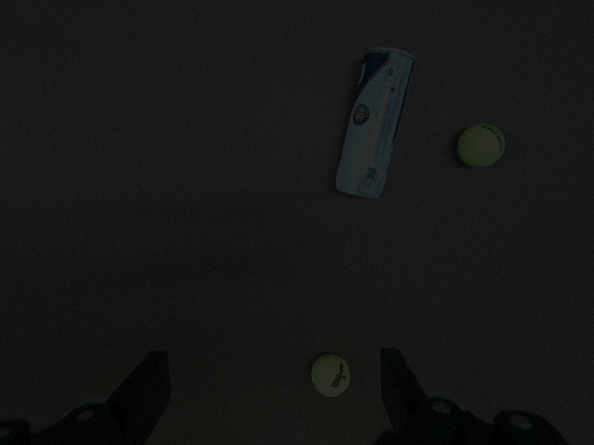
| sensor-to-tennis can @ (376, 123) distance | 516 mm. |
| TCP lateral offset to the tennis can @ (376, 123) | 125 mm right. |
